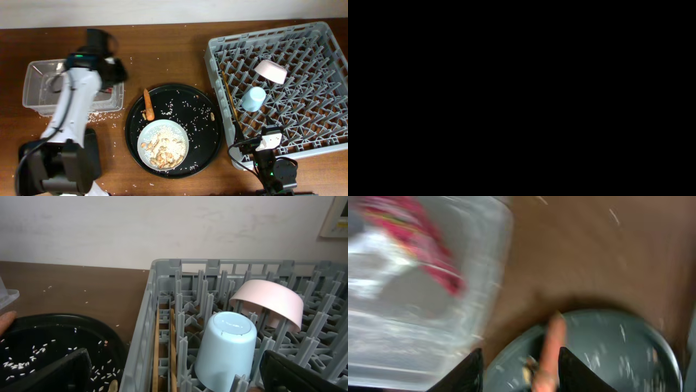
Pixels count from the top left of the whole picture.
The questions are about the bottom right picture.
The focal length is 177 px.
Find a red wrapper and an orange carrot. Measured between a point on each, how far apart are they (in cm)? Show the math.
Red wrapper: pixel (429, 250), depth ≈ 20.7 cm
Orange carrot: pixel (550, 351), depth ≈ 23.8 cm
Offset in the image plane ≈ 19.5 cm
Depth offset = 23.8 − 20.7 = 3.1 cm
Straight-line distance = √(offset in the image plane² + depth offset²) = √(19.5² + 3.1²) = 19.7 cm
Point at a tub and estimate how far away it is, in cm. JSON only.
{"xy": [490, 288], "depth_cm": 23.8}
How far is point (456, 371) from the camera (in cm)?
6.8
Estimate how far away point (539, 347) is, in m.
0.257
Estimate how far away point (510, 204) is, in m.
0.232
